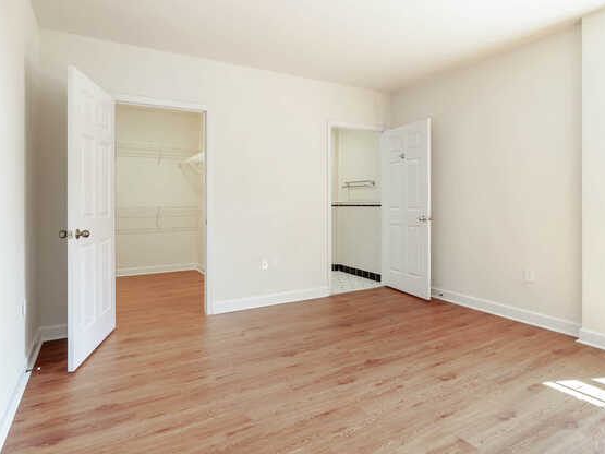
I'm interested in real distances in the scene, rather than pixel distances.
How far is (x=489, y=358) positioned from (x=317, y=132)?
296cm

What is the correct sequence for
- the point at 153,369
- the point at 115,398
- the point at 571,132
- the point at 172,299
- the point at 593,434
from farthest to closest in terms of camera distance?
the point at 172,299, the point at 571,132, the point at 153,369, the point at 115,398, the point at 593,434

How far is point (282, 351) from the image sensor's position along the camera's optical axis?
2.88m

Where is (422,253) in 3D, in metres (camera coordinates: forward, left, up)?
(4.33, -1.39, -0.31)

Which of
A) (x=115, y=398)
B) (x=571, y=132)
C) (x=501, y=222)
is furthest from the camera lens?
(x=501, y=222)

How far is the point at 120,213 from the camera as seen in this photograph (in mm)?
6033

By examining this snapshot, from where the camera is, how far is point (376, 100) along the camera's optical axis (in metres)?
4.88

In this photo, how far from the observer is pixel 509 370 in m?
2.50

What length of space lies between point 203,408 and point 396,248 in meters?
3.29

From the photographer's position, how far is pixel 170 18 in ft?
9.69

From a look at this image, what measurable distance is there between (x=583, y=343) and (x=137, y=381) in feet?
10.9

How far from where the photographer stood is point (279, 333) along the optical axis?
10.8ft

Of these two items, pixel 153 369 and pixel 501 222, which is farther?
pixel 501 222

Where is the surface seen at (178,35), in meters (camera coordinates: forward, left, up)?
(3.25, 1.06, 1.64)

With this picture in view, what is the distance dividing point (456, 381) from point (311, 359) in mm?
974

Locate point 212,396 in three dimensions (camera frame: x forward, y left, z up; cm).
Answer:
(220, 52, -98)

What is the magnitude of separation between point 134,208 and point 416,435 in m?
5.57

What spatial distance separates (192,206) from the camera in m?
6.57

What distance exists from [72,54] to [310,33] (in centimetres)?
203

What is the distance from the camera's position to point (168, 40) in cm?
336

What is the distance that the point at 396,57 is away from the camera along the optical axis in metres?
3.75

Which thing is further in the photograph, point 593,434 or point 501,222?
point 501,222

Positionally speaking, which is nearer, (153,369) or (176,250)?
(153,369)
